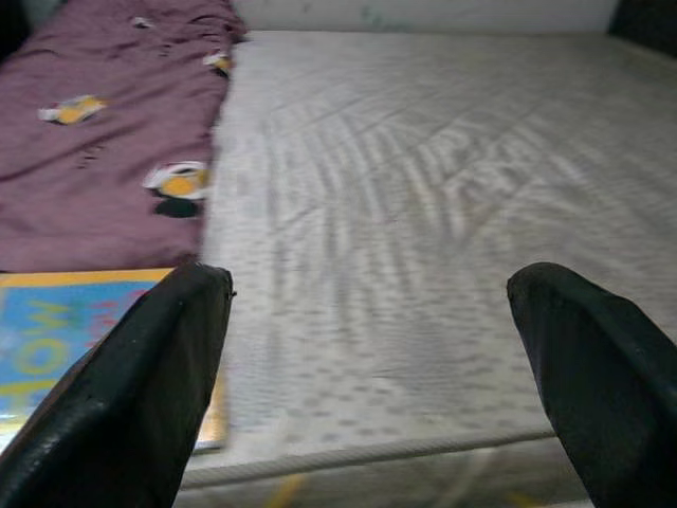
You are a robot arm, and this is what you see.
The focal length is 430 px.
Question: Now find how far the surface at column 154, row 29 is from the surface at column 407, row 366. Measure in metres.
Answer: 1.035 m

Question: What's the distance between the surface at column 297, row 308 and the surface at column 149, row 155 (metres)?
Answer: 0.339 m

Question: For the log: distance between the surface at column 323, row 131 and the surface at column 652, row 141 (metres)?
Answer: 0.593 m

